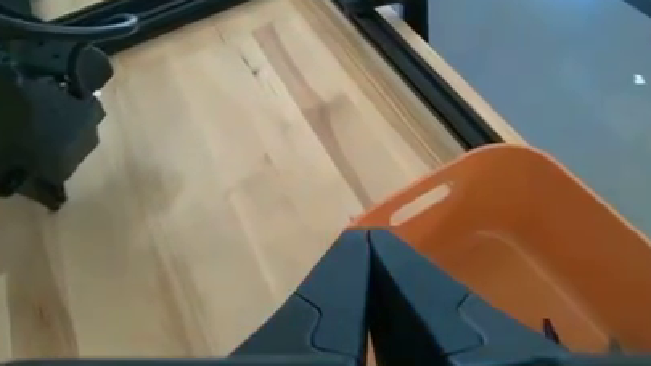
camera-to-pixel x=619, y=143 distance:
146 centimeters
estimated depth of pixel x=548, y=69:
165 centimeters
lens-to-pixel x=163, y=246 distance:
39 centimeters
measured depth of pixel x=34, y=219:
42 centimeters
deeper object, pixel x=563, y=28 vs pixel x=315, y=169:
pixel x=563, y=28
